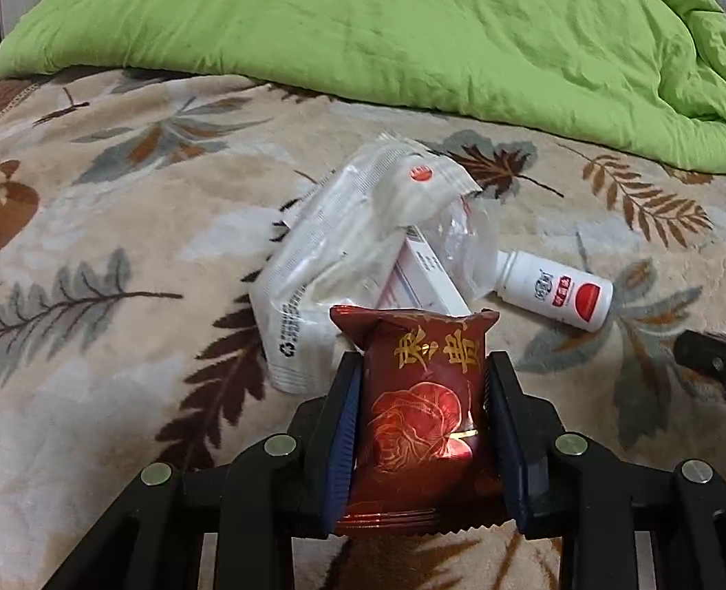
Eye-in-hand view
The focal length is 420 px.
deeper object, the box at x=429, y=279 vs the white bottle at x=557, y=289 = white bottle
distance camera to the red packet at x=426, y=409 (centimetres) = 9.5
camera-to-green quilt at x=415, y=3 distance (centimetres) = 37.3
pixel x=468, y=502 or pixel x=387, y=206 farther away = pixel x=387, y=206
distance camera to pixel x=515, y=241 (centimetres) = 26.3
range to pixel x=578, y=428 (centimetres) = 17.5
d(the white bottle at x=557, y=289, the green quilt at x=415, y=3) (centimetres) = 35.5
